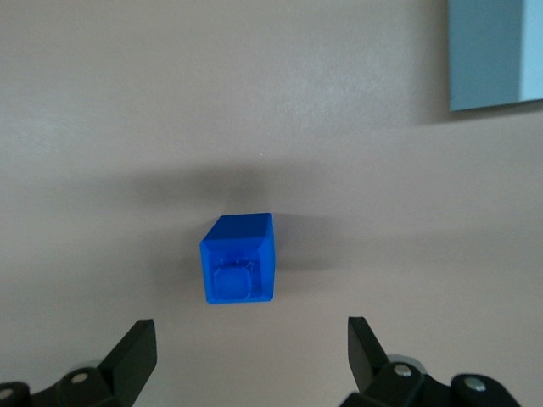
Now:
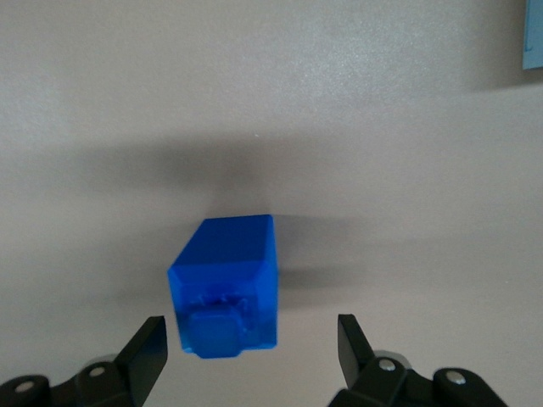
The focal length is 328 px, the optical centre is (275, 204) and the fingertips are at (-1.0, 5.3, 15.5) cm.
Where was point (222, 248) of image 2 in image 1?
[236, 232]
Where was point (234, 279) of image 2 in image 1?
[244, 249]
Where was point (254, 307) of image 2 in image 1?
[257, 268]
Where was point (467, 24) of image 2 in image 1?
[409, 79]
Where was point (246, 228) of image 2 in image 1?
[252, 221]
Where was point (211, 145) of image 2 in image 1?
[227, 162]
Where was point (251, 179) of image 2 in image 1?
[256, 187]
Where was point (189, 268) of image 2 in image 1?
[214, 241]
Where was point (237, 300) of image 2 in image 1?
[247, 263]
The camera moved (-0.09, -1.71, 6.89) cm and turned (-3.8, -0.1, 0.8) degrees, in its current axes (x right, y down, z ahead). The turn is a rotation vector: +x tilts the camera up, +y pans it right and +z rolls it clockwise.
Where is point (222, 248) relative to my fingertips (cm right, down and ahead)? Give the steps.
Same point in image 1: (236, 232)
Lens distortion: small
Without the rotation = (236, 232) rotated by (3.8, 0.1, -0.8) degrees = (237, 211)
Shift in y = 211 - 248 = -37 px
Pixels from centre = 211 - 204 = 7 px
Depth = (focal length · move down - pixels from centre · move ahead) / shift = (328 · (-1.71) - 7 · 6.89) / (-37) = (-560.88 - 48.23) / (-37) = -609.11 / (-37) = 16.5 cm
Right of the camera = (x - centre x) · depth / focal length = (222 - 275) · 16.5 / 328 = -2.7 cm
Down from the camera = (y - centre y) · depth / focal length = (248 - 204) · 16.5 / 328 = 2.2 cm
Offset = (right, down, depth) - fingertips = (-2.7, 2.2, 16.5) - (-1.0, 5.3, 15.5) = (-1.7, -3.1, 1.0) cm
Would the fingertips close on that exact spot? no
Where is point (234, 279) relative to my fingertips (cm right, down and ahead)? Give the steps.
Same point in image 1: (244, 249)
Lens distortion: small
Without the rotation = (244, 249) rotated by (3.8, 0.1, -0.8) degrees = (245, 227)
Shift in y = 227 - 279 = -52 px
Pixels from centre = 227 - 204 = 23 px
Depth = (focal length · move down - pixels from centre · move ahead) / shift = (328 · (-1.71) - 23 · 6.89) / (-52) = (-560.88 - 158.47) / (-52) = -719.35 / (-52) = 13.8 cm
Right of the camera = (x - centre x) · depth / focal length = (234 - 275) · 13.8 / 328 = -1.7 cm
Down from the camera = (y - centre y) · depth / focal length = (279 - 204) · 13.8 / 328 = 3.2 cm
Offset = (right, down, depth) - fingertips = (-1.7, 3.2, 13.8) - (-1.0, 5.3, 15.5) = (-0.7, -2.1, -1.7) cm
Would the fingertips close on that exact spot? no
